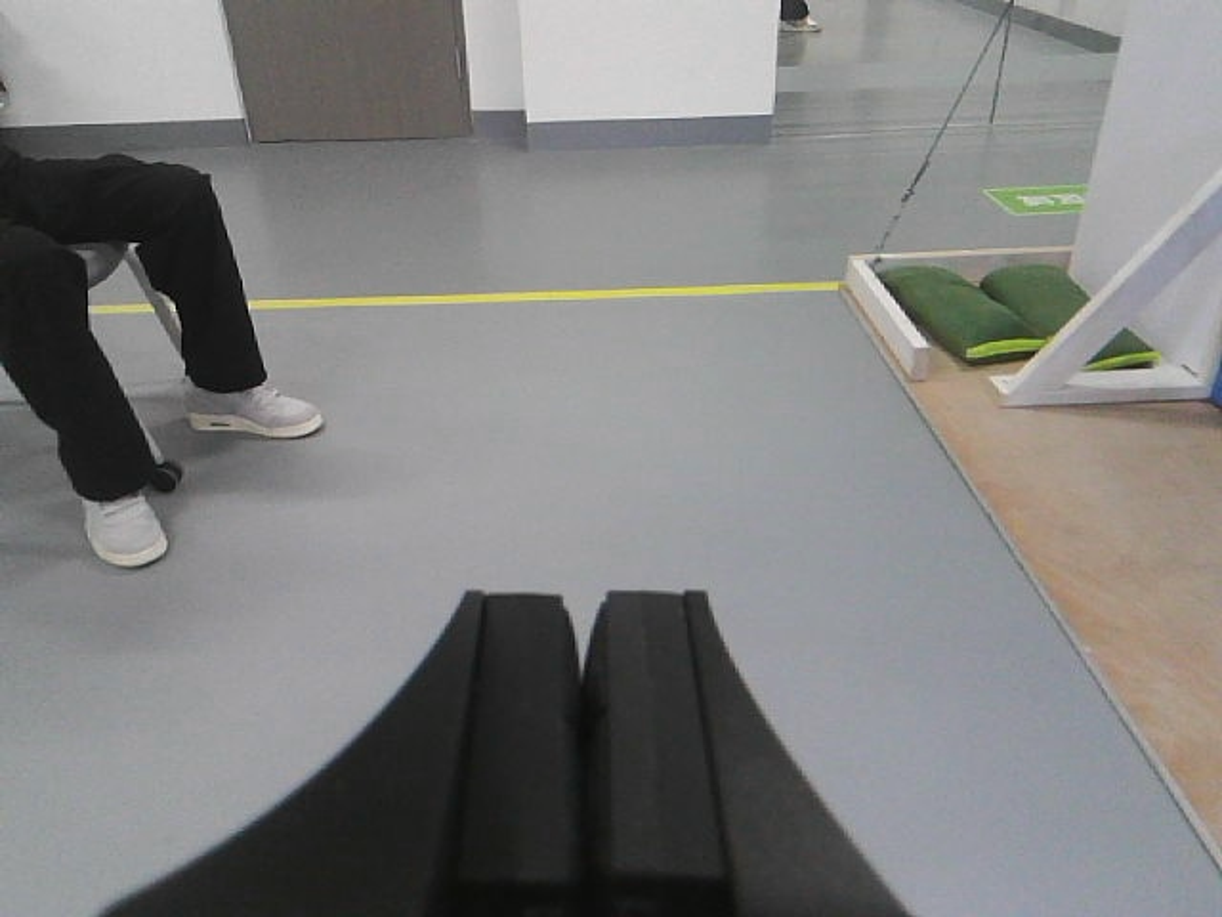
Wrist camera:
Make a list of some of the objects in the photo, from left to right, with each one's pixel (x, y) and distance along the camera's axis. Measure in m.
gray chair: [102, 260], 1.644 m
white sneaker: [126, 532], 1.572 m
white sneaker: [264, 411], 1.910 m
brown door: [308, 69], 3.853 m
white wooden frame: [911, 352], 1.992 m
green sandbag: [959, 316], 2.082 m
green sandbag: [1045, 295], 2.159 m
white wooden frame: [1054, 375], 1.861 m

